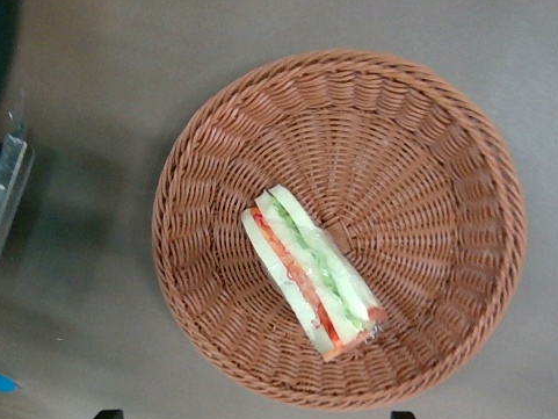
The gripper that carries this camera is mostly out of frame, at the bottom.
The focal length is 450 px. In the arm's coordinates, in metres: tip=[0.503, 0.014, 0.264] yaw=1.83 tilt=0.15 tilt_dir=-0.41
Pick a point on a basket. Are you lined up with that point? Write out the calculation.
Basket: at (454, 163)
Spot straight below the gripper: (296, 282)
Gap right in the picture: about 0.120 m
Gap up in the picture: about 0.080 m
Picture right, in the arm's axes = (cos(yaw), sin(yaw)) = (cos(1.83), sin(1.83)) = (-0.256, 0.967)
Picture up, in the arm's axes = (-sin(yaw), cos(yaw)) = (-0.967, -0.256)
Move = gap right * picture right + gap up * picture up = 0.120 * (-0.256, 0.967) + 0.080 * (-0.967, -0.256) = (-0.108, 0.096) m
New position = tip + move = (0.503, 0.014) + (-0.108, 0.096) = (0.395, 0.110) m
Distance to move = sqrt((-0.108)^2 + 0.096^2) = 0.144 m
Lined up (within 0.02 m)? 0.144 >= 0.02, so no
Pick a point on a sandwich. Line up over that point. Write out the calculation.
Sandwich: at (311, 271)
Spot straight below the gripper: (296, 282)
Gap right in the picture: about 0.010 m
Gap up in the picture: about 0.008 m
Picture right, in the arm's axes = (cos(yaw), sin(yaw)) = (cos(1.83), sin(1.83)) = (-0.256, 0.967)
Picture up, in the arm's axes = (-sin(yaw), cos(yaw)) = (-0.967, -0.256)
Move = gap right * picture right + gap up * picture up = 0.010 * (-0.256, 0.967) + 0.008 * (-0.967, -0.256) = (-0.010, 0.008) m
New position = tip + move = (0.503, 0.014) + (-0.010, 0.008) = (0.493, 0.022) m
Distance to move = sqrt((-0.010)^2 + 0.008^2) = 0.013 m
Lined up before the move (within 0.02 m)? 0.013 < 0.02, so yes
